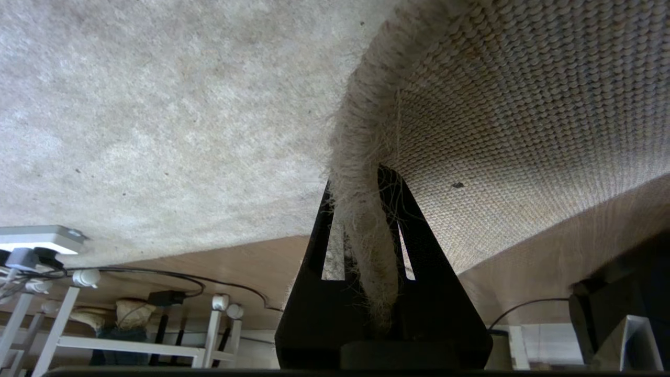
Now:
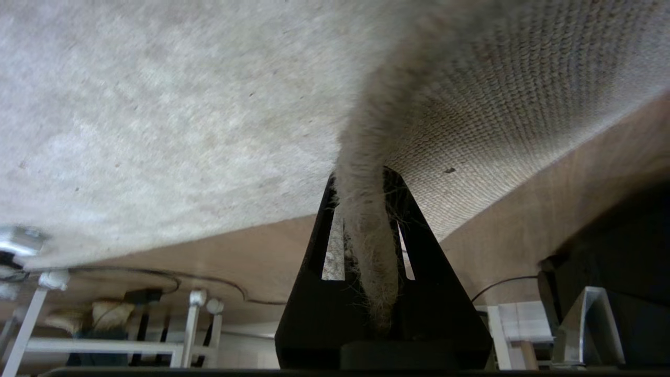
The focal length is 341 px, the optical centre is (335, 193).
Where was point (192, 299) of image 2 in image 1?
[215, 304]
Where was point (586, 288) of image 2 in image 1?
[627, 316]
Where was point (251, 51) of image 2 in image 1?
[317, 71]
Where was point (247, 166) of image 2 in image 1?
[292, 179]
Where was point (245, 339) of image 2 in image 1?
[258, 344]
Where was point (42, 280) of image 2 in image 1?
[75, 278]
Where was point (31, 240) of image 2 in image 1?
[73, 239]
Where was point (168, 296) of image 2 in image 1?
[191, 299]
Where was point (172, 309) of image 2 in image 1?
[189, 311]
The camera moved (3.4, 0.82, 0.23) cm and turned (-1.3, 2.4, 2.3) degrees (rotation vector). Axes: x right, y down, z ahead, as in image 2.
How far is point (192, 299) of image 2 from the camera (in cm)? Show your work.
Same point in image 1: (215, 304)
Lens distortion: small
With the camera's turn undone = (215, 304) rotated by (1.3, -2.4, -2.3) degrees = (204, 302)
Shift in x = 204 - 192 = 12 px
Pixels from centre = 204 - 335 = -131 px
Depth = (focal length * move right - pixels from centre * move ahead) / shift = (341 * 3.4 - (-131) * 0.23) / 12 = (1159.4 - (-30.13)) / 12 = 1189.53 / 12 = 99.1 cm
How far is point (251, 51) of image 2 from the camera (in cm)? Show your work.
Same point in image 1: (317, 71)
Lens distortion: small
With the camera's turn undone = (317, 71) rotated by (1.3, -2.4, -2.3) degrees = (297, 63)
Shift in x = 297 - 251 = 46 px
Pixels from centre = 297 - 335 = -38 px
Depth = (focal length * move right - pixels from centre * move ahead) / shift = (341 * 3.4 - (-38) * 0.23) / 46 = (1159.4 - (-8.74)) / 46 = 1168.14 / 46 = 25.4 cm
